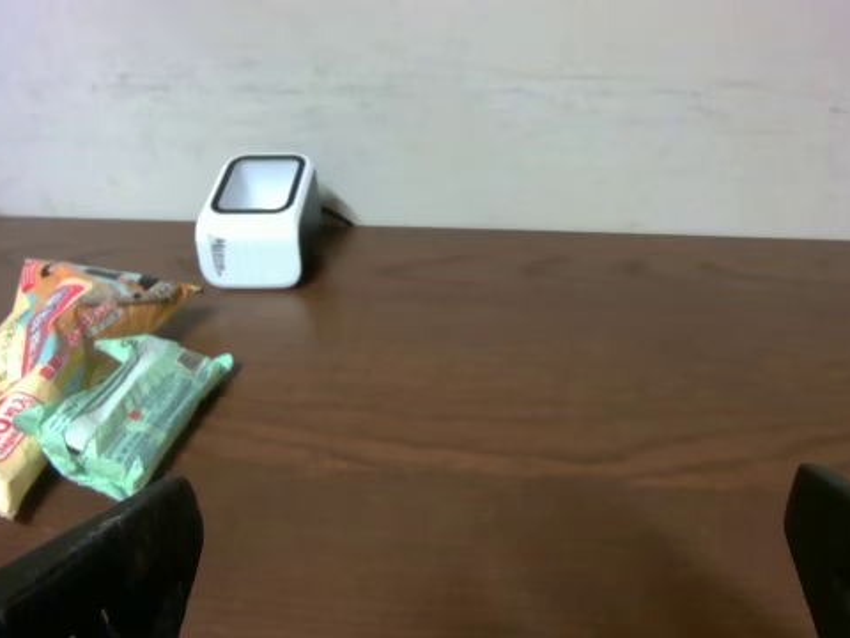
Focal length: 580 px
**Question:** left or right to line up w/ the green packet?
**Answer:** Left.

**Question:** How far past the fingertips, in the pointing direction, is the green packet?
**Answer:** Around 0.174 metres.

